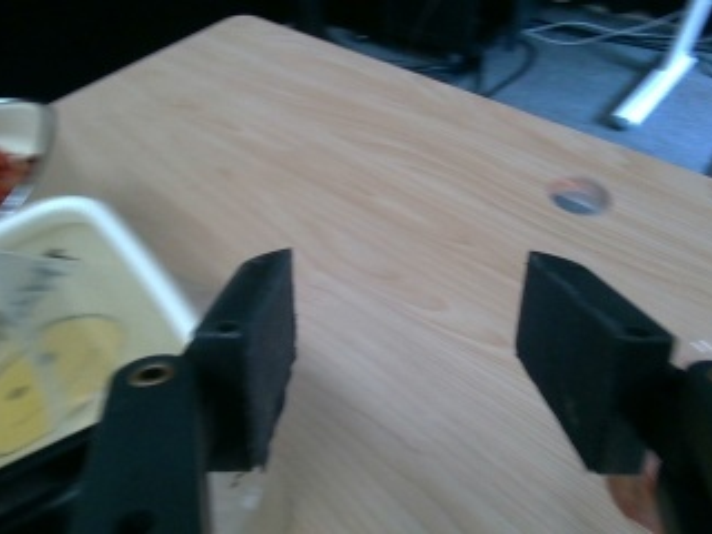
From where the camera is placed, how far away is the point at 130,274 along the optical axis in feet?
0.672

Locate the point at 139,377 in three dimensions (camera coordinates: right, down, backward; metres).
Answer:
(-0.031, 0.016, -0.068)

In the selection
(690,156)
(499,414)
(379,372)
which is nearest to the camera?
(499,414)

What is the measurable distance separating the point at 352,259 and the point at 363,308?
4.8 cm

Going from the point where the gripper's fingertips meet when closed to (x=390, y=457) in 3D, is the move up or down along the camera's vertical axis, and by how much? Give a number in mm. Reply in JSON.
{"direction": "down", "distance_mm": 105}

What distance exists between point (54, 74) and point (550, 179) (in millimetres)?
1332

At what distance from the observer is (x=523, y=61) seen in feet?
5.746

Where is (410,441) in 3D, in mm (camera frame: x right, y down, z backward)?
(32, 104, -287)

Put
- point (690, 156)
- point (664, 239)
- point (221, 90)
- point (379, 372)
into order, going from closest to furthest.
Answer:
point (379, 372)
point (664, 239)
point (221, 90)
point (690, 156)

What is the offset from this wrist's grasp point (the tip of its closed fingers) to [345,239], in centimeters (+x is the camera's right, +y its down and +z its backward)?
(-1.8, -2.9, -28.5)

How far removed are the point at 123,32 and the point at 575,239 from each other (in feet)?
4.613

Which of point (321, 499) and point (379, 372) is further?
point (379, 372)

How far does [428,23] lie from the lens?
5.343 ft

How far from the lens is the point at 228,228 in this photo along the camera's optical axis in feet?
1.361

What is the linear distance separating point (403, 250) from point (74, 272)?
22.9cm

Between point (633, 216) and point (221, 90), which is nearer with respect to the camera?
point (633, 216)

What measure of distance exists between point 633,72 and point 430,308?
1738 mm

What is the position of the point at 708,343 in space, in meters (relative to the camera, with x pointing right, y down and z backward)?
(0.230, 0.050, -0.312)

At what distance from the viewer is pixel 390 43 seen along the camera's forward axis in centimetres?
174.3

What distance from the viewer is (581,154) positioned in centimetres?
44.4

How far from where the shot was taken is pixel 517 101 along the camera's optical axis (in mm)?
1594

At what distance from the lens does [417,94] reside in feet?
1.738

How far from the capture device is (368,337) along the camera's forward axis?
1.100ft

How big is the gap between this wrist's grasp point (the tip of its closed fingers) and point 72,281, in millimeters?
200

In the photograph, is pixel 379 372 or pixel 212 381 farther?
pixel 379 372

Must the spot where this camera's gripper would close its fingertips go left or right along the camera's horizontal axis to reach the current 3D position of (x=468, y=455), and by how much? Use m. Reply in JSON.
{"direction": "right", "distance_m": 0.055}

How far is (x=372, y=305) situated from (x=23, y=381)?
0.701 ft
